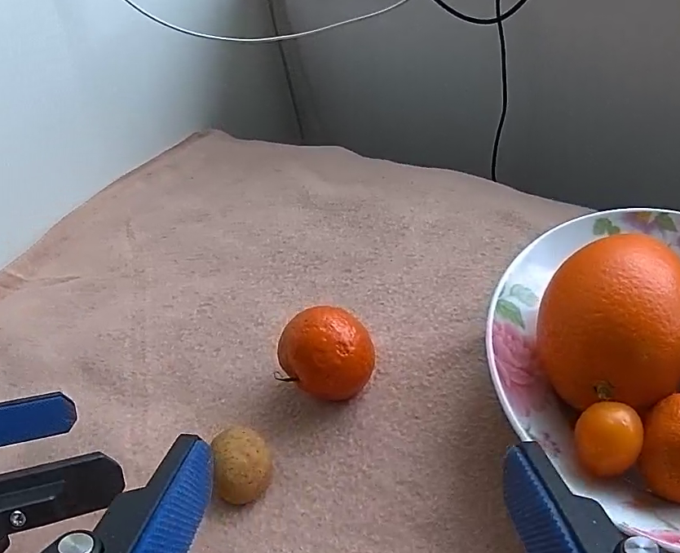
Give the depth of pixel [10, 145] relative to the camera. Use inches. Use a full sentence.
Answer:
The z-distance from the camera to pixel [10, 145] is 12.9 inches.
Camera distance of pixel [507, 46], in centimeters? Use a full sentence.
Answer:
Pixel [507, 46] has a depth from the camera of 37.8 centimeters.
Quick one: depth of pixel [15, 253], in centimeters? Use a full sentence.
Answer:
The distance from the camera to pixel [15, 253] is 35.9 centimeters.
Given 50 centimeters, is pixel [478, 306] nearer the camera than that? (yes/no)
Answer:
yes
